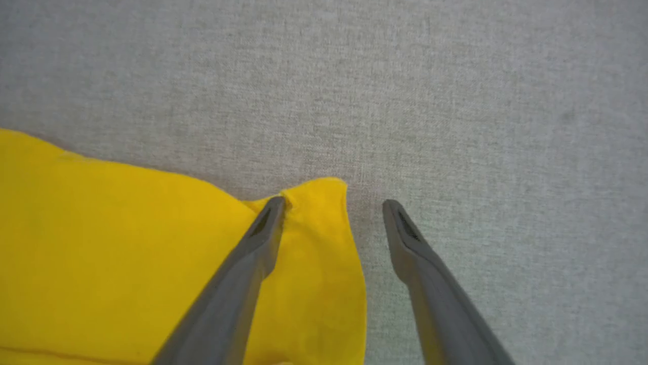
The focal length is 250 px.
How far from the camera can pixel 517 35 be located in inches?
4.77

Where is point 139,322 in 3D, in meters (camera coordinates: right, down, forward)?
(-0.081, 0.061, 0.107)

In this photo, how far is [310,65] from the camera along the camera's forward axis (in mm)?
117

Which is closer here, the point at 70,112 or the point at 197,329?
the point at 197,329

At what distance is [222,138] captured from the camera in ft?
0.372

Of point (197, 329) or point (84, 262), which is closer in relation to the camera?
point (197, 329)

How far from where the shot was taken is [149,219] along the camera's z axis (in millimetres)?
107

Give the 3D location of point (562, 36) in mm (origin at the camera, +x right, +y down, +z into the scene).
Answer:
(122, -75, 122)

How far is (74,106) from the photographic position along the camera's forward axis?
115 millimetres

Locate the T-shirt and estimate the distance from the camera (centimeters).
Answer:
[126, 243], 10.8 centimeters

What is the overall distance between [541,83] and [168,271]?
195 millimetres

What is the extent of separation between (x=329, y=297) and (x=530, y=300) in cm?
9.2

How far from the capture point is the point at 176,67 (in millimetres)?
117

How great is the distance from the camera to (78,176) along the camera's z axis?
10.7 cm

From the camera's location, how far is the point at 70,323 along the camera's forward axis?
0.106m

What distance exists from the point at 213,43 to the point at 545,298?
0.196m

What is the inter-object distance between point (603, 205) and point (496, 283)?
67 millimetres
